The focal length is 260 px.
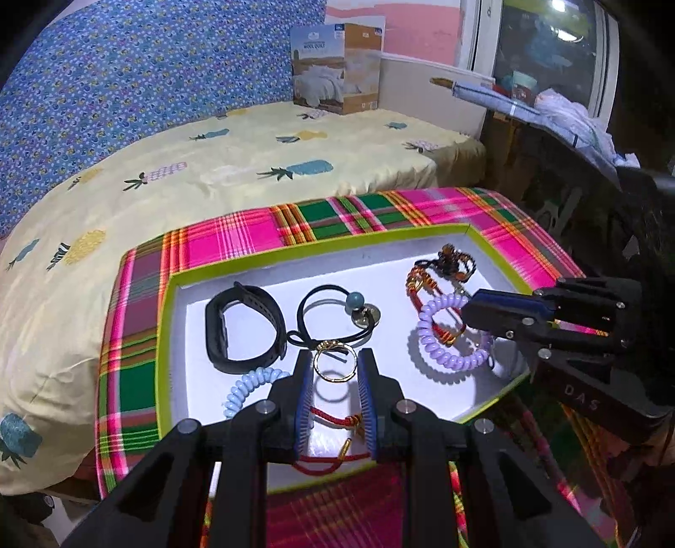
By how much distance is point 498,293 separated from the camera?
14.7 centimetres

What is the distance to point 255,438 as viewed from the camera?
63 millimetres

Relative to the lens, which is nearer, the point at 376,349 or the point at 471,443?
the point at 471,443

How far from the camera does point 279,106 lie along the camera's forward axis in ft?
3.693

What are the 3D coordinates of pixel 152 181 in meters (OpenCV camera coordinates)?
(-0.480, -0.286, 0.520)

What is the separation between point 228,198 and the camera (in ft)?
1.423

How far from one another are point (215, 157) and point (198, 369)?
68.0cm

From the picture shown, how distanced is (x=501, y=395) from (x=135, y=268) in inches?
12.75

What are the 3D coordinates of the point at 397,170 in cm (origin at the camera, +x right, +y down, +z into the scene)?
(15.6, -29.5, 57.9)

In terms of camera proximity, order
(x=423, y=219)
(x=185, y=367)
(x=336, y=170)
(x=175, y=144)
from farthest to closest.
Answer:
(x=175, y=144)
(x=336, y=170)
(x=423, y=219)
(x=185, y=367)

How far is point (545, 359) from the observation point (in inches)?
3.35

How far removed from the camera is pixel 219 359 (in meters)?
0.146

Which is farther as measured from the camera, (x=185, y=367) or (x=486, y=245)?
(x=486, y=245)

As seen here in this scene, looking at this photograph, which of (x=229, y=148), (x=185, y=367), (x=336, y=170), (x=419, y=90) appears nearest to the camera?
(x=185, y=367)

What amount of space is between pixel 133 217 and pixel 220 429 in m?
0.533

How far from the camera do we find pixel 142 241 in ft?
1.140

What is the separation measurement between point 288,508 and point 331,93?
4.746 feet

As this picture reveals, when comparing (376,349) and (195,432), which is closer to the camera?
(195,432)

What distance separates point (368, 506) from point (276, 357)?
10.9 centimetres

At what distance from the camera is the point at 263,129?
817 mm

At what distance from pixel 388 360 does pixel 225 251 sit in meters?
0.175

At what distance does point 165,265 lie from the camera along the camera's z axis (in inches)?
8.35

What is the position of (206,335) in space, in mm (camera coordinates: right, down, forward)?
(-83, 30, 152)
